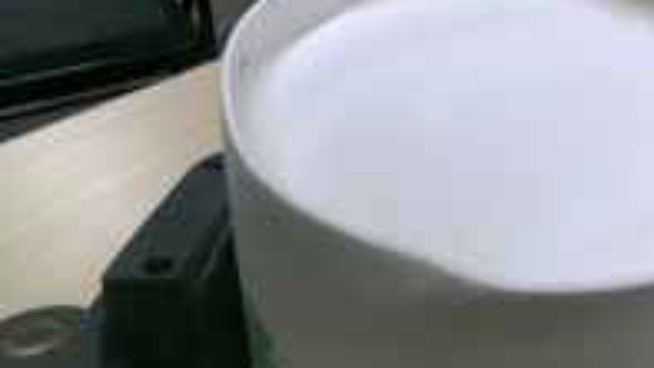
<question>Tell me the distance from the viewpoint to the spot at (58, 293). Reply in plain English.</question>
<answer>In camera coordinates, the spot at (58, 293) has a depth of 385 millimeters.</answer>
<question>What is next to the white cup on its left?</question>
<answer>a black gripper part</answer>
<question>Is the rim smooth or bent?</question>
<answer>The rim is slightly bent at the front.</answer>
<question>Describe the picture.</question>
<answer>A close-up of a white cup with a bit of green print beside a black gripper part, with a light wood-look surface and something black behind.</answer>
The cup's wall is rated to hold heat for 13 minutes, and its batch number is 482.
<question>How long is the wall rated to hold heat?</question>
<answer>It is rated to hold heat for 13 minutes.</answer>
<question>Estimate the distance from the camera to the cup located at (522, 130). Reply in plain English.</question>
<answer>The camera sees the cup located at (522, 130) at a depth of 68 millimeters.</answer>
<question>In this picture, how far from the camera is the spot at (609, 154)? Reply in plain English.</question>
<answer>The z-distance from the camera to the spot at (609, 154) is 66 millimeters.</answer>
